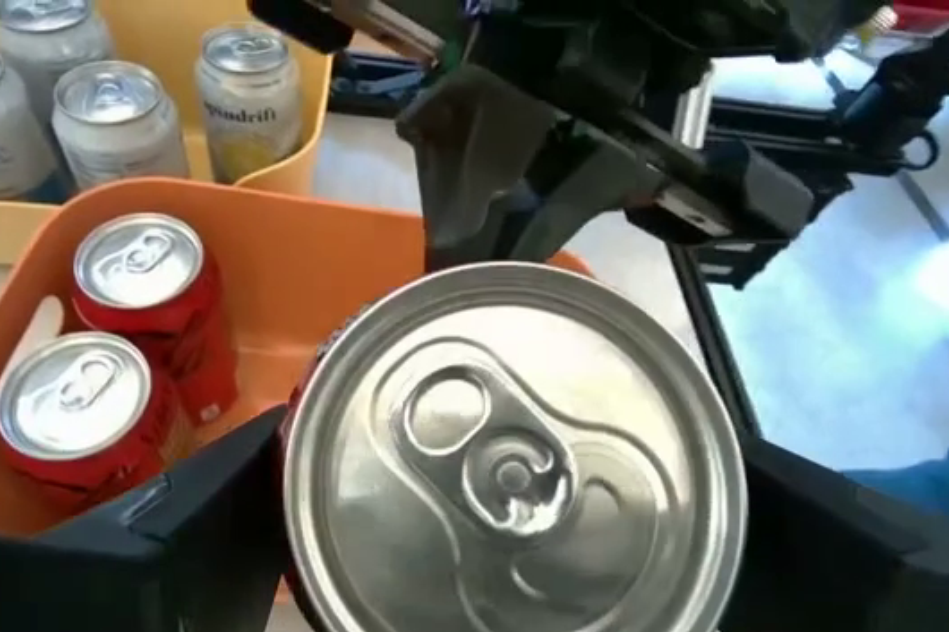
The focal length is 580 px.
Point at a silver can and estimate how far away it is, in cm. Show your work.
Location: (516, 475)
Endpoints: (287, 453), (738, 453)
Size in pixels = 738 - 287 = 451 px
Physical size ~ 5.9 cm
Distance from the camera = focal length * physical size / size in pixels = 580 * 5.9 / 451 = 7.6 cm
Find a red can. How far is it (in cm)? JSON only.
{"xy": [94, 423], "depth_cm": 22.6}
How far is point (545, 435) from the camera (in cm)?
7.5
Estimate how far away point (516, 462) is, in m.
0.07
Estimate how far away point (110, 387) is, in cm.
23.6
